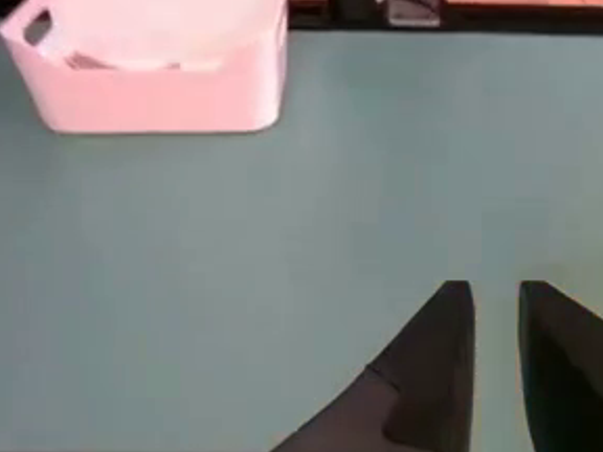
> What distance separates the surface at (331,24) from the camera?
The surface at (331,24) is at a depth of 689mm.
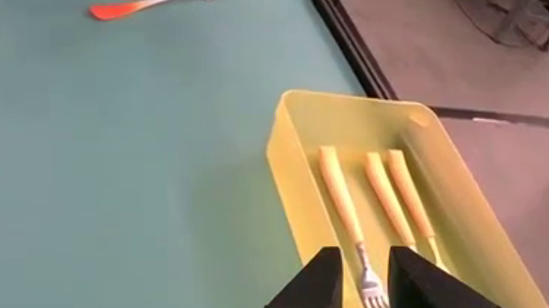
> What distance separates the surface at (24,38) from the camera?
The surface at (24,38) is at a depth of 457mm.
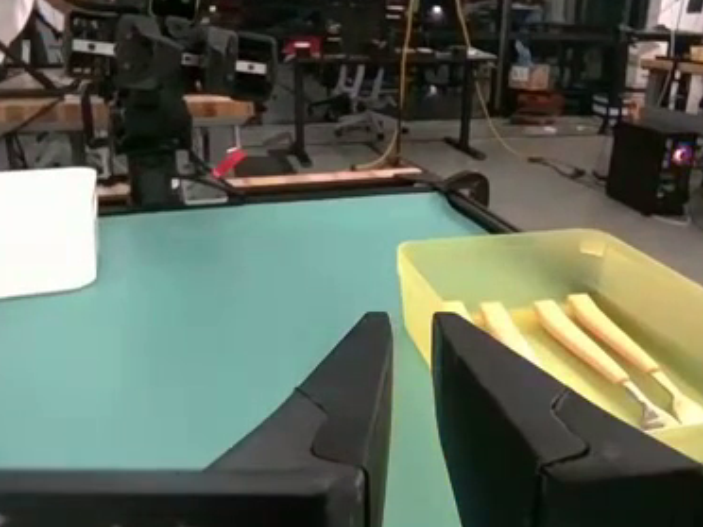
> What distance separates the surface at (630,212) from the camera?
The surface at (630,212) is at a depth of 3042mm.
